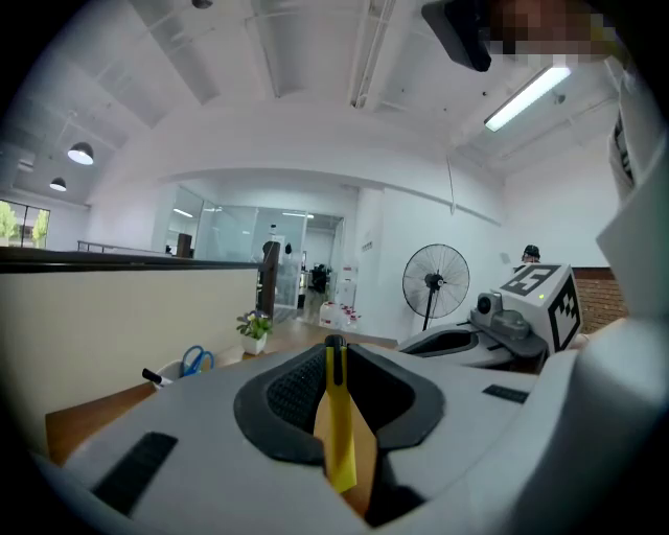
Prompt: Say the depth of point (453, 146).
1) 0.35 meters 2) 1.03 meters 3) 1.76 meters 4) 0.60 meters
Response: 3

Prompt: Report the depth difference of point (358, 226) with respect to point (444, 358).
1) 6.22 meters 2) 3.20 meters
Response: 2

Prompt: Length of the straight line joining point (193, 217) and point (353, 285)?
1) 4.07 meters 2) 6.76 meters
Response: 1

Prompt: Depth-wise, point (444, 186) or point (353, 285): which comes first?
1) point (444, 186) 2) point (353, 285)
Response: 1

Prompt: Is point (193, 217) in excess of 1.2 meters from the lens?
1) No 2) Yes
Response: 2

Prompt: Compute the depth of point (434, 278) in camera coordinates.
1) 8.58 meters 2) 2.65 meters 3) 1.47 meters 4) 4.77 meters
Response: 3

